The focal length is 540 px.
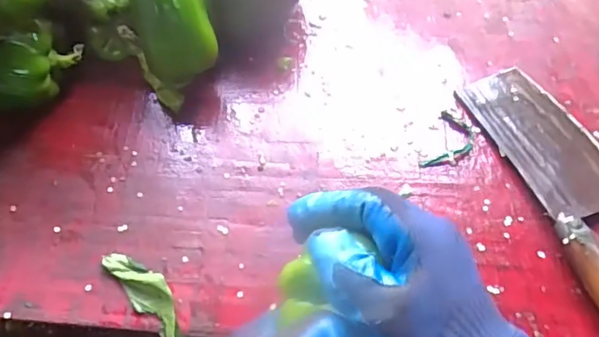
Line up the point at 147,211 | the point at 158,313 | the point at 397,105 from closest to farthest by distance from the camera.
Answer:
1. the point at 158,313
2. the point at 147,211
3. the point at 397,105

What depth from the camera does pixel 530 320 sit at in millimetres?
408

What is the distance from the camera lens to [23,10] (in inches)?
14.01

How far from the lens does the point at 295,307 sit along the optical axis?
1.052ft

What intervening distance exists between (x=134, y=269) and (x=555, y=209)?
1.092 ft

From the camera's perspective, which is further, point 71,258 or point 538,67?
point 538,67

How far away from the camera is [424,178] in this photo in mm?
458

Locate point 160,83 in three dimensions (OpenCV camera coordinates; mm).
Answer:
(-129, -79, 487)

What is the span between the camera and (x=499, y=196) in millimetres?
450

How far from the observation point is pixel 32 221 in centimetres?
43.3

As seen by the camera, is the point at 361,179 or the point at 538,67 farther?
the point at 538,67

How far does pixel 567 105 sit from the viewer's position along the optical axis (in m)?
0.49

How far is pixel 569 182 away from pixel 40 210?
438 millimetres

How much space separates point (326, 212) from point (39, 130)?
0.30 m

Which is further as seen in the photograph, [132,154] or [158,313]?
[132,154]

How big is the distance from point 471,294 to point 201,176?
0.25m

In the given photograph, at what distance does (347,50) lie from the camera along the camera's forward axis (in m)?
0.52

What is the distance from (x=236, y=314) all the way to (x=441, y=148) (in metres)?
0.22

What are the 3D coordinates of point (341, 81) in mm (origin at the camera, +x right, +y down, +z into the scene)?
(39, -81, 501)

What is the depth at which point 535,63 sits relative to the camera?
0.51 meters

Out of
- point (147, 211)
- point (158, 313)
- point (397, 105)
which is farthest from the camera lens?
point (397, 105)

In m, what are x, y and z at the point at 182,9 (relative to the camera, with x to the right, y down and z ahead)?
(-0.095, -0.129, 0.427)

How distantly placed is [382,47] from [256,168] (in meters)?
0.18
